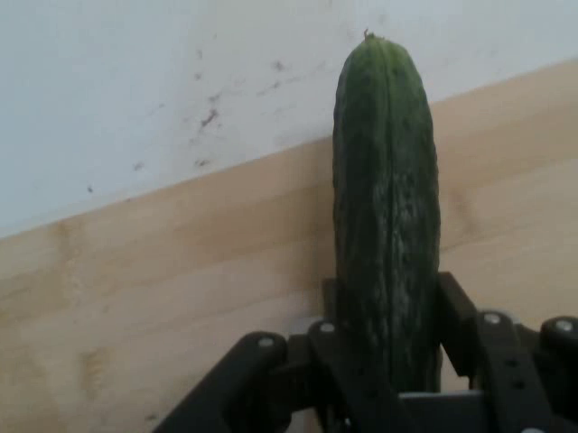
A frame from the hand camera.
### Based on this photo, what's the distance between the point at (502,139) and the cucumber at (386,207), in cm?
About 12.6 cm apart.

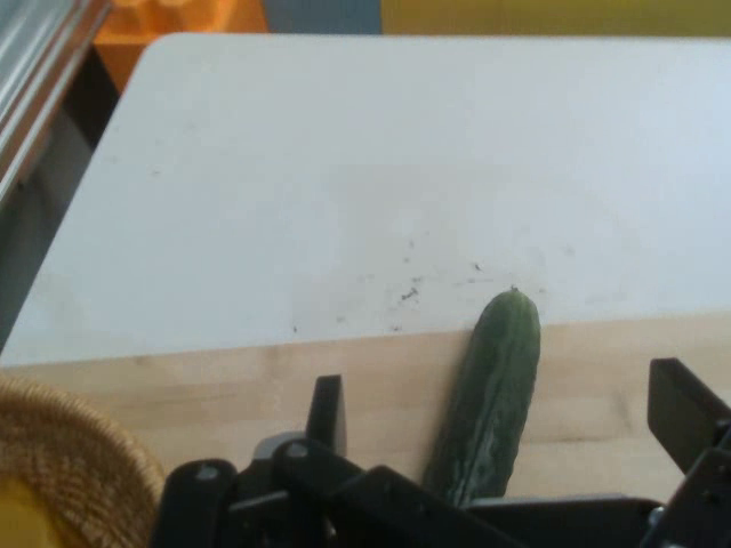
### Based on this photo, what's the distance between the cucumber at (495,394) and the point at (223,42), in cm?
About 41.2 cm apart.

